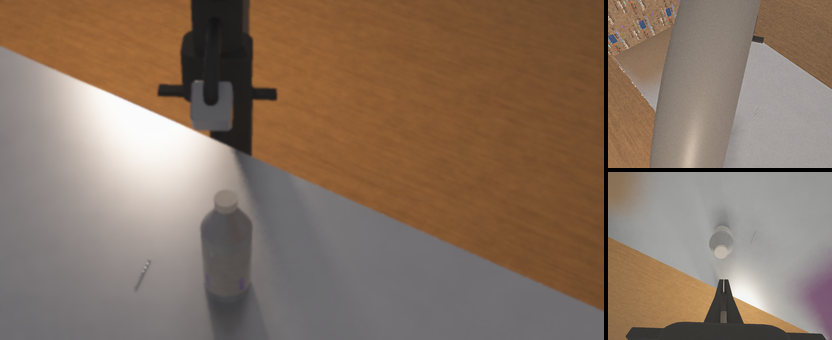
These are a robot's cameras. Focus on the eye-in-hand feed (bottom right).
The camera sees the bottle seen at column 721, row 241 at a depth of 24.8cm.
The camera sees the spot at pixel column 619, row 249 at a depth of 146.0cm.
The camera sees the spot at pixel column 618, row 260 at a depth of 154.3cm.
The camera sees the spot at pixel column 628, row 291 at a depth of 181.2cm.
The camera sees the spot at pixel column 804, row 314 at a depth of 58.0cm.
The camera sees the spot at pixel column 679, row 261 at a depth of 45.2cm.
